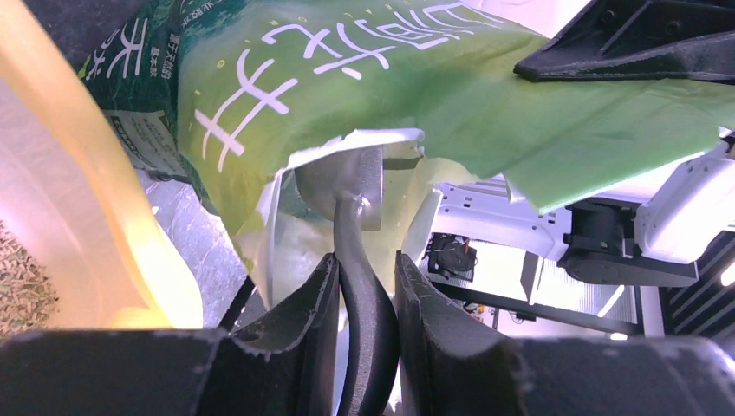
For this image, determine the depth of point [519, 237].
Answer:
Point [519, 237] lies at roughly 47.3 cm from the camera.
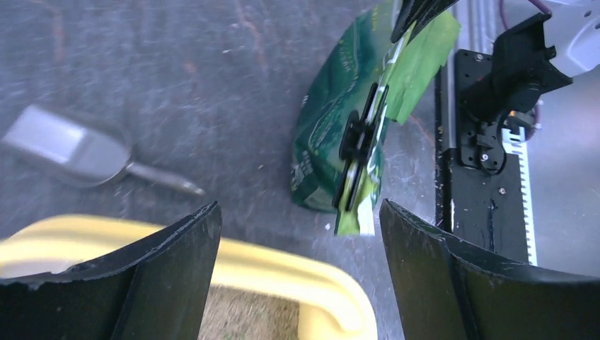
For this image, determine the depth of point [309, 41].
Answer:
Point [309, 41] lies at roughly 47.0 cm from the camera.
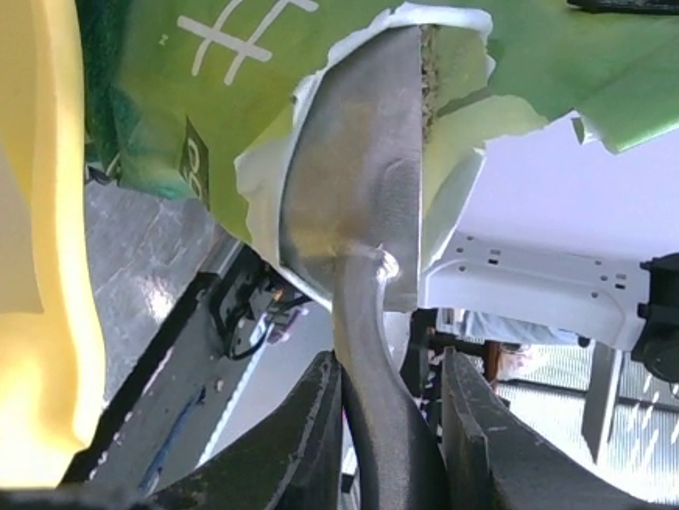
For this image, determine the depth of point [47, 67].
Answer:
Point [47, 67] lies at roughly 18.3 cm from the camera.
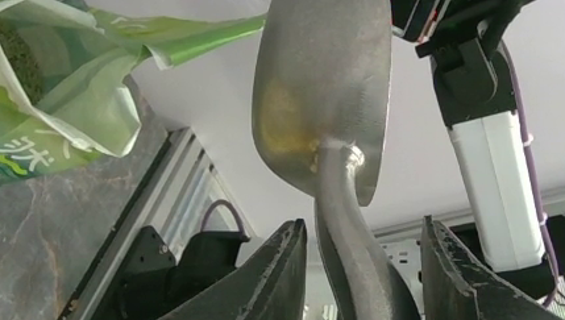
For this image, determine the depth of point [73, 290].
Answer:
Point [73, 290] lies at roughly 60.7 cm from the camera.
